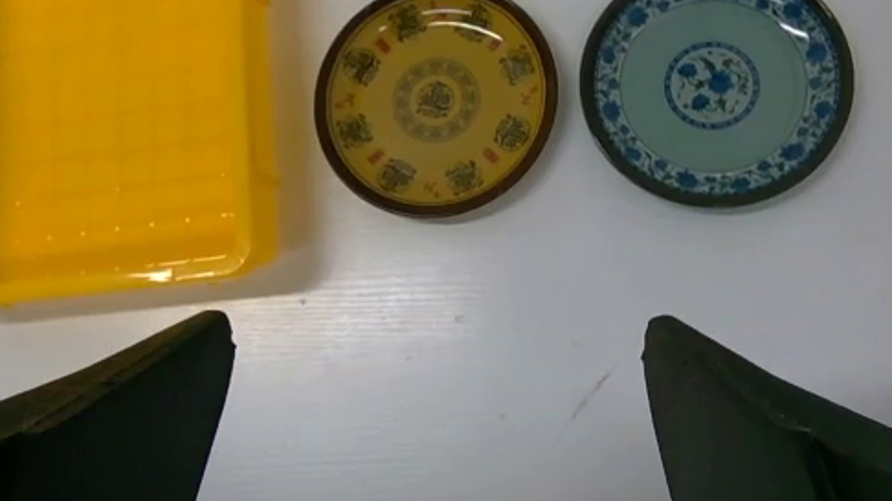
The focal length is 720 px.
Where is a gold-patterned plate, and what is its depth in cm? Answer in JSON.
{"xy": [435, 92], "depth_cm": 45.1}
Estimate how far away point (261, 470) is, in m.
0.43
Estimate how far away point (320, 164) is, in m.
0.46
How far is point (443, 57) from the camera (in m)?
0.45
